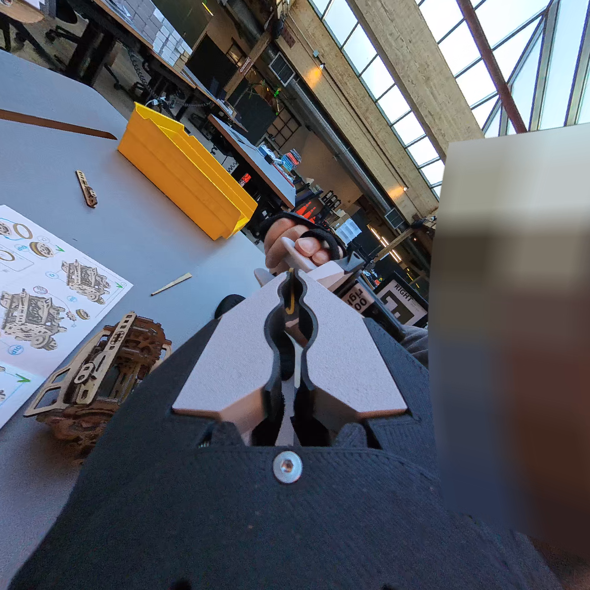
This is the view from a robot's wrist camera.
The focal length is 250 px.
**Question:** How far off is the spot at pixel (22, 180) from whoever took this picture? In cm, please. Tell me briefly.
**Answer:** Relative to the camera, the spot at pixel (22, 180) sits at a depth of 29.8 centimeters.

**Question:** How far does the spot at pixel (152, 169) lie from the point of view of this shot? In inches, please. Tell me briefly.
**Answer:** The estimated depth of the spot at pixel (152, 169) from the camera is 20.9 inches.

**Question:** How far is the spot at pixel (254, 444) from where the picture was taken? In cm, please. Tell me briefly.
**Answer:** Measured from the camera, the spot at pixel (254, 444) is 30.4 centimeters away.

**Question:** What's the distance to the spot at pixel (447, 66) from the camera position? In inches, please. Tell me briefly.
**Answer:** The spot at pixel (447, 66) lies at roughly 142.1 inches from the camera.

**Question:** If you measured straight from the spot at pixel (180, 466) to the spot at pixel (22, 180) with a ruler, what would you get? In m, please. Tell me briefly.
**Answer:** The spot at pixel (180, 466) and the spot at pixel (22, 180) are 0.428 meters apart.

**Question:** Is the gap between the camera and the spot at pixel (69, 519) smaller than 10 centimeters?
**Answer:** yes

